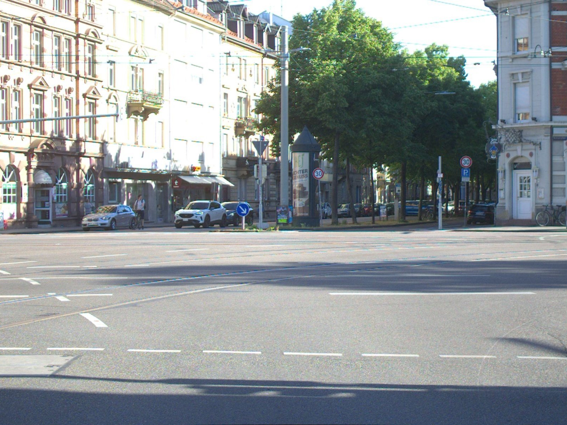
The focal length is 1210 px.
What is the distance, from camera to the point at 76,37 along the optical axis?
72159 millimetres

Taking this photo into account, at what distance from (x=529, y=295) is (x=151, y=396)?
9461 millimetres

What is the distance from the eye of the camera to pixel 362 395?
353 inches

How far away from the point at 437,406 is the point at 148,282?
10.8 m

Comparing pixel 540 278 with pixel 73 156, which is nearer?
pixel 540 278

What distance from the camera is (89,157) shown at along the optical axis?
2896 inches

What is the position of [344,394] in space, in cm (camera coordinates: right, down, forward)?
(45, 133, 892)

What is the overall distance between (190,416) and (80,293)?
8.88 meters

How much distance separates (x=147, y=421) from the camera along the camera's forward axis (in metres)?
7.83

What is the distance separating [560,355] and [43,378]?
4.81 metres

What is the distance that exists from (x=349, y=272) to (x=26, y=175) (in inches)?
1915

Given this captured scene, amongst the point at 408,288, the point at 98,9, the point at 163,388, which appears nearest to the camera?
the point at 163,388

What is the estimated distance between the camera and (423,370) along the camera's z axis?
10173 mm

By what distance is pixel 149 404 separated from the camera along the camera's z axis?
8386 mm

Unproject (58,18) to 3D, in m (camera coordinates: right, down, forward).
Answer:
(-12.94, -11.08, 69.74)

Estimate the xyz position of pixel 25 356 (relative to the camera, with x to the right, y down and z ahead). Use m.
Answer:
(-2.21, 1.22, 10.43)

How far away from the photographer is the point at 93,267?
2267cm

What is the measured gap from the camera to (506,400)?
8.76 m

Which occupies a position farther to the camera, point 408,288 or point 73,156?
point 73,156

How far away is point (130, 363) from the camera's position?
399 inches

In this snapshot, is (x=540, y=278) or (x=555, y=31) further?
(x=555, y=31)

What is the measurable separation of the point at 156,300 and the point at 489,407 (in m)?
7.77

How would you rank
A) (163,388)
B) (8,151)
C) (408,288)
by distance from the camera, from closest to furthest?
(163,388) → (408,288) → (8,151)
